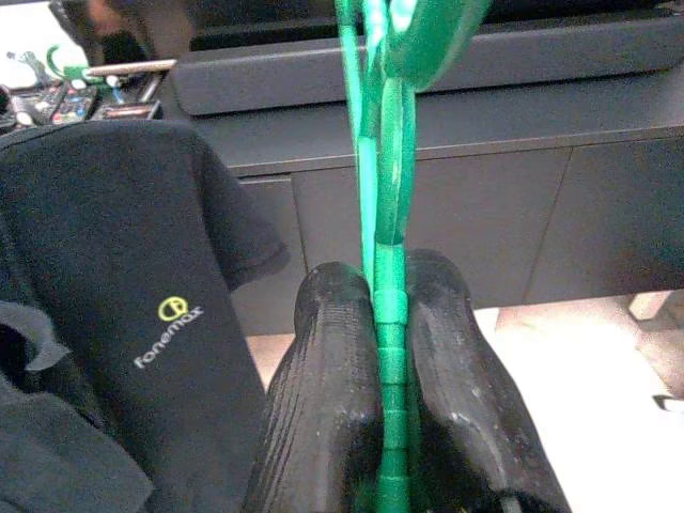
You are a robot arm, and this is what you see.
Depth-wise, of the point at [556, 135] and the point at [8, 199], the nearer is the point at [8, 199].
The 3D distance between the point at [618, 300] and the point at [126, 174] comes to 113 cm.
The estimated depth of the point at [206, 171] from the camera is 33 cm.
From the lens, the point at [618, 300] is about 105 cm away.
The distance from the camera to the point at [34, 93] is 78 cm.
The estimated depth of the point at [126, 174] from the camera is 27 cm.
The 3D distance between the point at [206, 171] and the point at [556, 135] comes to 44 cm.
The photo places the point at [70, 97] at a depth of 73 cm.
